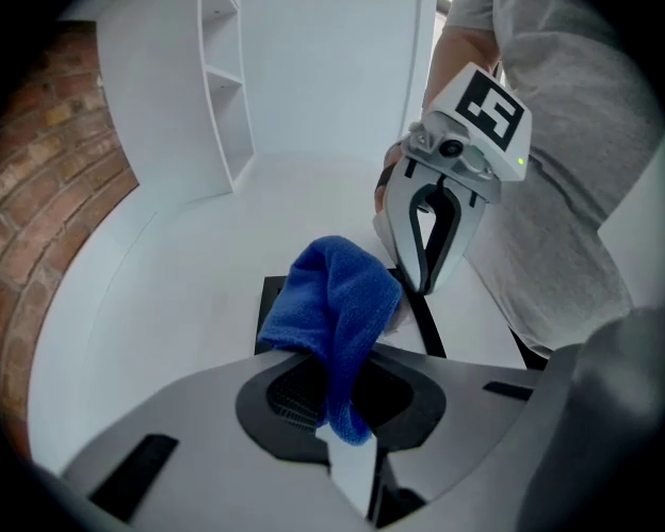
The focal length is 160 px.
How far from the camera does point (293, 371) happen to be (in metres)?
0.070

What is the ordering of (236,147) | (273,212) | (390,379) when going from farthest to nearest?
(236,147), (273,212), (390,379)

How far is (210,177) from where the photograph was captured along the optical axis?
255 mm

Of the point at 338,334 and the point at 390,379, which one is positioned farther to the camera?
the point at 338,334

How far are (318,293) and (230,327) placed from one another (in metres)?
0.097

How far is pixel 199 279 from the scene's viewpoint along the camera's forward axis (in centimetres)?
15.9

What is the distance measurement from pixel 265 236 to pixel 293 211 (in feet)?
0.216

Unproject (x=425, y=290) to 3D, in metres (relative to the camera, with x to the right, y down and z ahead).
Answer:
(0.077, 0.020, 0.121)

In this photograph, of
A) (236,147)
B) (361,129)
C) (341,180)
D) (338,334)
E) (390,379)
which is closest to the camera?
(390,379)

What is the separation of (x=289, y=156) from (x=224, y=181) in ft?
0.862

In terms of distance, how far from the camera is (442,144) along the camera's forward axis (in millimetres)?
81

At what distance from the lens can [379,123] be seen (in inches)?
24.23

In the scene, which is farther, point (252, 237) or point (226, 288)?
point (252, 237)

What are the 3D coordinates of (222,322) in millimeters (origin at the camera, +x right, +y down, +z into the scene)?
(-105, 54, 131)

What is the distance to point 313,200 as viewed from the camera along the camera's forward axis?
26.7 centimetres

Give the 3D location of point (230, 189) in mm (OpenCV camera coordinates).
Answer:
(-216, -162, 287)

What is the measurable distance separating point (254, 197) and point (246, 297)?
0.216 meters

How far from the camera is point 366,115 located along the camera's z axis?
577 mm

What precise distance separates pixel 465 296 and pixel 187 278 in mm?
335

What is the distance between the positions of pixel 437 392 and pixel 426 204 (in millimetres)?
157

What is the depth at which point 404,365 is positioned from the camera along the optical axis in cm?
6.6

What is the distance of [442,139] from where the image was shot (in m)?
0.078

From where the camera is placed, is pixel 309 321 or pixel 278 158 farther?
pixel 278 158
